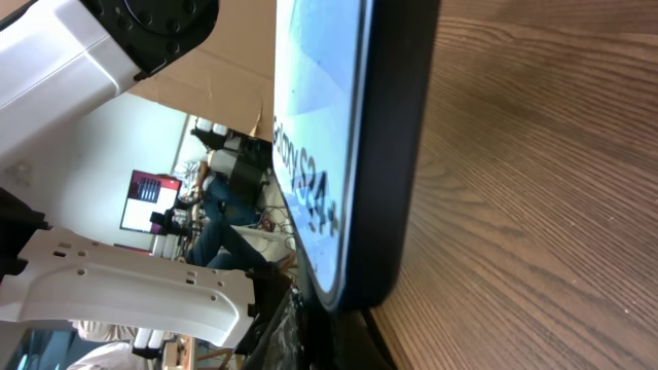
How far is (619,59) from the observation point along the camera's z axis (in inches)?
9.73

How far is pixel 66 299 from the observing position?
0.254m

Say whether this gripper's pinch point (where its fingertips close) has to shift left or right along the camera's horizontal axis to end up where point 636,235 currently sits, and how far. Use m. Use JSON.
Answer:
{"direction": "right", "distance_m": 0.200}

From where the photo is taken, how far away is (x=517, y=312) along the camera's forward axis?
10.48 inches

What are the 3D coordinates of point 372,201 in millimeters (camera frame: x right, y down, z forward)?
(5, 2, 34)

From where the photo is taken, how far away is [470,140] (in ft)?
1.160

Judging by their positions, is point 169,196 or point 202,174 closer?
point 169,196

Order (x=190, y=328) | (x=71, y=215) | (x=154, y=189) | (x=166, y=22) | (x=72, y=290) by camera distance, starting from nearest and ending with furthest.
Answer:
1. (x=166, y=22)
2. (x=72, y=290)
3. (x=190, y=328)
4. (x=154, y=189)
5. (x=71, y=215)

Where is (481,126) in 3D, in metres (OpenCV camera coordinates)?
(0.162, -0.059, 0.345)

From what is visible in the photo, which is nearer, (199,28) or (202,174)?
(199,28)

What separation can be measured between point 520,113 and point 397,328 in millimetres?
262

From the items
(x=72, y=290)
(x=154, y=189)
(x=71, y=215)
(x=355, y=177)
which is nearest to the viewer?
(x=355, y=177)

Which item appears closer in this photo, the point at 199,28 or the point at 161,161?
the point at 199,28

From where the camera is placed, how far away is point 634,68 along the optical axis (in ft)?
0.778

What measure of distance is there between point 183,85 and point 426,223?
63.8 cm

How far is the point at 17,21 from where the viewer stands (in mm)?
166

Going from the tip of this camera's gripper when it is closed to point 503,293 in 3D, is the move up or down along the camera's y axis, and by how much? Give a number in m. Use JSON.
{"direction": "down", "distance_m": 0.058}

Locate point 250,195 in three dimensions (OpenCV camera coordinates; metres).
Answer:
(-0.874, 0.139, 3.855)

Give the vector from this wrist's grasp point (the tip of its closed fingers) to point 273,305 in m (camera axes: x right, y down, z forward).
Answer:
(-0.054, 0.093, 0.254)

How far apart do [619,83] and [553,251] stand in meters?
0.132

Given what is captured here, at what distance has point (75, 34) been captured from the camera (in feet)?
0.563

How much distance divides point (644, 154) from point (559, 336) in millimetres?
137

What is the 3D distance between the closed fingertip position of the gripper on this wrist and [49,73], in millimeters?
193

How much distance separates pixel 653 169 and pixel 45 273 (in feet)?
1.416

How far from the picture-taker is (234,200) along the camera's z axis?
374.7 cm

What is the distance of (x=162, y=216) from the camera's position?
2.779 m

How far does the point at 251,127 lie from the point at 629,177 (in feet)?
2.487
